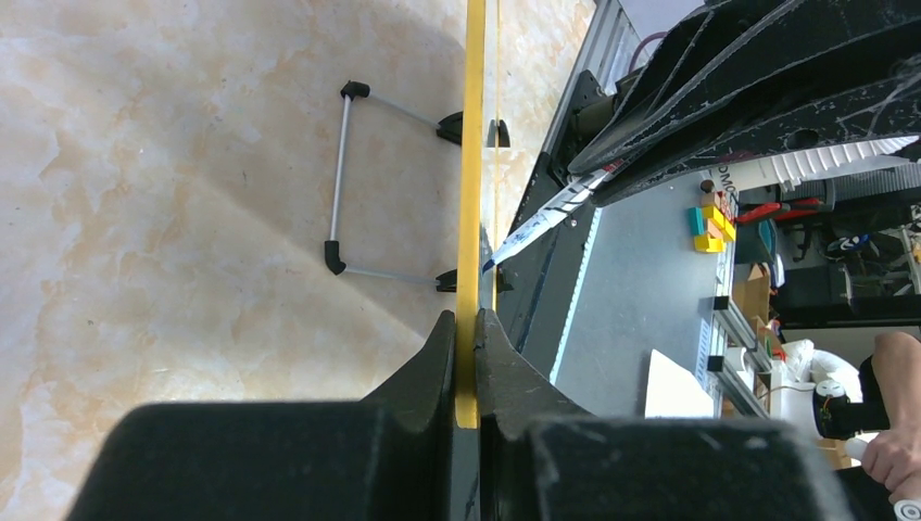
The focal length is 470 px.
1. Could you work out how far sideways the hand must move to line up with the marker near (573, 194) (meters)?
It's 0.045 meters right.
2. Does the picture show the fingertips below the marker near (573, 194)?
Yes.
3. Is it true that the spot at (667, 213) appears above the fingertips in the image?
Yes.
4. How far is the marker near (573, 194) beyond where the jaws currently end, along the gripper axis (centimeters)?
About 6.9 centimeters along the axis.
